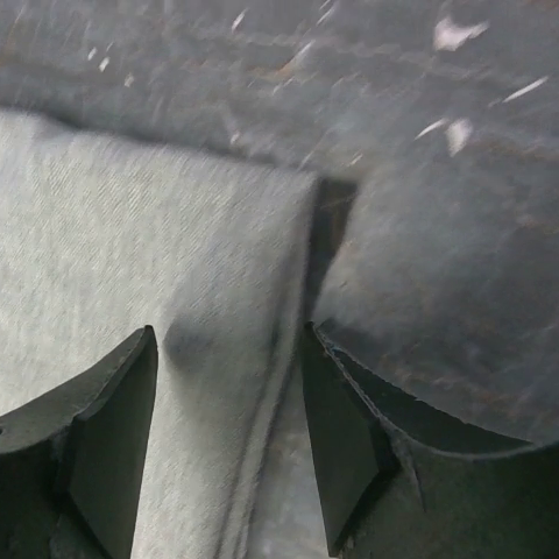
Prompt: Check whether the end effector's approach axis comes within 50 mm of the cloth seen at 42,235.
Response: no

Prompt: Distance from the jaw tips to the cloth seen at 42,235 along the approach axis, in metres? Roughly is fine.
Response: 0.05 m

